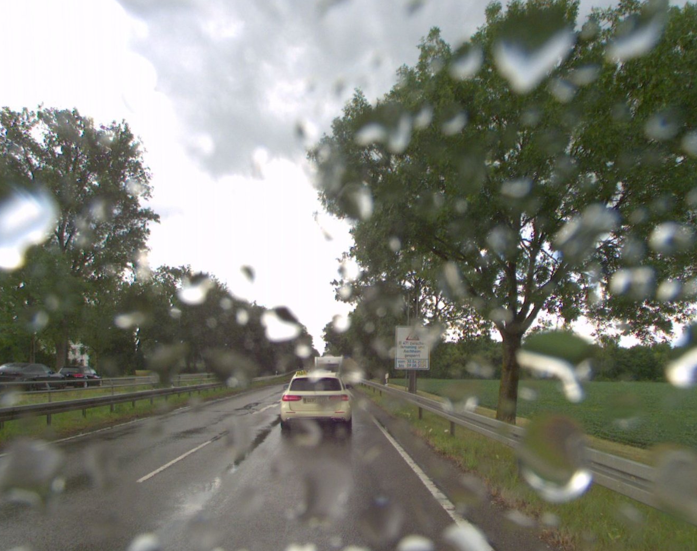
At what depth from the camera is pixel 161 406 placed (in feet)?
65.4

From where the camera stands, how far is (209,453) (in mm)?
8899

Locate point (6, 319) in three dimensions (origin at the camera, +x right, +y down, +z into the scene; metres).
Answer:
(-25.04, 3.14, 35.99)

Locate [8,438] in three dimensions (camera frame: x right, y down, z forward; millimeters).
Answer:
(-7382, 3425, 10220)

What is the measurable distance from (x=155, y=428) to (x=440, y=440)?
7938 mm

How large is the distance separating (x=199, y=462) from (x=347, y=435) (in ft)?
14.8

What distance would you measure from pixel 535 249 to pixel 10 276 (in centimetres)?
3688

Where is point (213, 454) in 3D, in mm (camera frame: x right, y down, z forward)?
(-2432, 3148, 8618)

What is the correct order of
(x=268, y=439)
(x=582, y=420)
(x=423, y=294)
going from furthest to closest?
(x=423, y=294) → (x=582, y=420) → (x=268, y=439)

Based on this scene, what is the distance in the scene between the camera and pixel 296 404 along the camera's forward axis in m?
11.9

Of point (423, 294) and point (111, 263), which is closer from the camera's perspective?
point (423, 294)

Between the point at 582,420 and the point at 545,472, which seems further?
the point at 582,420

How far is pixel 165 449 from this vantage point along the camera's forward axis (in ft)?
30.9

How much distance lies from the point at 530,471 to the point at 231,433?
7.13 m

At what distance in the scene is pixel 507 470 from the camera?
689 centimetres

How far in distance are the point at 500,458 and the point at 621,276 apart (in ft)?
20.8

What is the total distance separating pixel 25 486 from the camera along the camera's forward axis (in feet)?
20.2

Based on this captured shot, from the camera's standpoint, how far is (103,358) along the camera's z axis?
190 ft

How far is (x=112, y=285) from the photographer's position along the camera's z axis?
4762 cm

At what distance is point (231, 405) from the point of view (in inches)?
844

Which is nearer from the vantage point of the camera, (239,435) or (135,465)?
(135,465)

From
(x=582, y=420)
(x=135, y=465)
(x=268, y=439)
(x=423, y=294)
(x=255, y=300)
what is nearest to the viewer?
(x=135, y=465)

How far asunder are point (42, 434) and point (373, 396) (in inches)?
650
